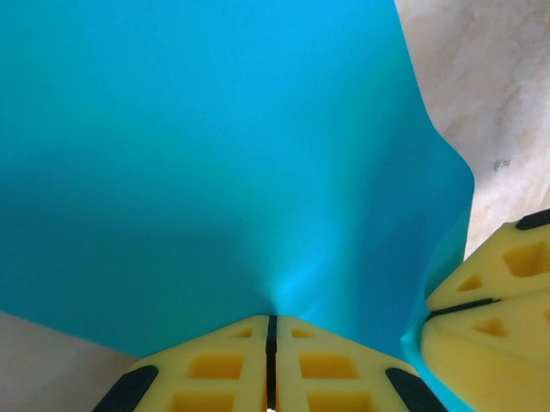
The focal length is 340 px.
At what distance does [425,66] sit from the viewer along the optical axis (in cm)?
9.5

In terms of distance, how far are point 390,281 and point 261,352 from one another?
66mm

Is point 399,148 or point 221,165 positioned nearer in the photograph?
point 221,165

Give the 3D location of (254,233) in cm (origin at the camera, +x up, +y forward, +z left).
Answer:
(-0.6, 8.0, 0.3)

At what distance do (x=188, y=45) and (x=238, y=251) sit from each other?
4.4cm

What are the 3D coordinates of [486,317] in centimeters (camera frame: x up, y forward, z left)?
(-2.3, 7.2, -4.7)

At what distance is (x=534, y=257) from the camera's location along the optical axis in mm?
84

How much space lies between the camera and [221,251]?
0.08 metres

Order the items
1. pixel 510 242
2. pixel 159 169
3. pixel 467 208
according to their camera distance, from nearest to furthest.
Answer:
pixel 159 169
pixel 510 242
pixel 467 208

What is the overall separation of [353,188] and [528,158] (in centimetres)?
12.0

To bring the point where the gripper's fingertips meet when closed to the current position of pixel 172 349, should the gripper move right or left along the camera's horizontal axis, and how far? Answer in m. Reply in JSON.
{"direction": "left", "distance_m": 0.021}

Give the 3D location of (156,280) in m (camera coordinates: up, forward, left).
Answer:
(-0.015, 0.069, 0.023)

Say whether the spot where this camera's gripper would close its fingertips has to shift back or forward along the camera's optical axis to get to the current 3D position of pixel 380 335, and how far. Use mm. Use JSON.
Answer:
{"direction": "forward", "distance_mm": 32}

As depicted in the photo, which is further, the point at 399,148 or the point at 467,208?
the point at 467,208

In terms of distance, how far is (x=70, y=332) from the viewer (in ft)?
0.21

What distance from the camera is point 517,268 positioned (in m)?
0.09

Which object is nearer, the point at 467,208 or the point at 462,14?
the point at 462,14

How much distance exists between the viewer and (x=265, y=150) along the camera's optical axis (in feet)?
0.24

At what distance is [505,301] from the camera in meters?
0.07

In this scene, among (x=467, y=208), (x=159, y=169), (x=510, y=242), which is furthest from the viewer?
(x=467, y=208)

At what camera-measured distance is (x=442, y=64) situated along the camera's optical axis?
0.10 metres

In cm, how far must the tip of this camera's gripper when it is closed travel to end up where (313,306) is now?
1.5

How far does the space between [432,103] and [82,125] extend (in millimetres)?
95

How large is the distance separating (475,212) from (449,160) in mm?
44

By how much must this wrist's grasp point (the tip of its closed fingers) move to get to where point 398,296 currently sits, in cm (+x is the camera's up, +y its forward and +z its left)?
(0.2, 3.1, -4.7)

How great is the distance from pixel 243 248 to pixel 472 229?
0.388 ft

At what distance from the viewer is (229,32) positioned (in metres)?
0.06
